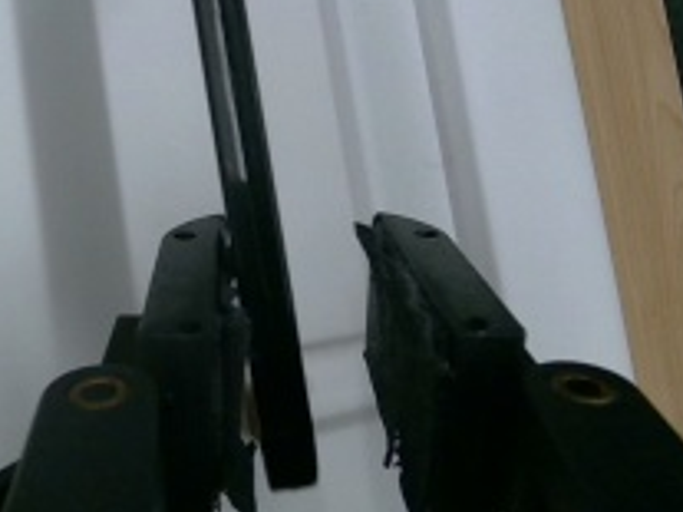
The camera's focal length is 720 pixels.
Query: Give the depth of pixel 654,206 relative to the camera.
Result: Maybe 38.7 cm.
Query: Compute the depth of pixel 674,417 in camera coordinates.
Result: Roughly 38.3 cm.
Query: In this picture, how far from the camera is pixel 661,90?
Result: Maybe 39.6 cm.
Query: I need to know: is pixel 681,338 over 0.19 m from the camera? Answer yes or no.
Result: Yes
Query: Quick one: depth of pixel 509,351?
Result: It's about 7.8 cm away.
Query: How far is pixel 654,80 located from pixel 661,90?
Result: Just about 0.6 cm.
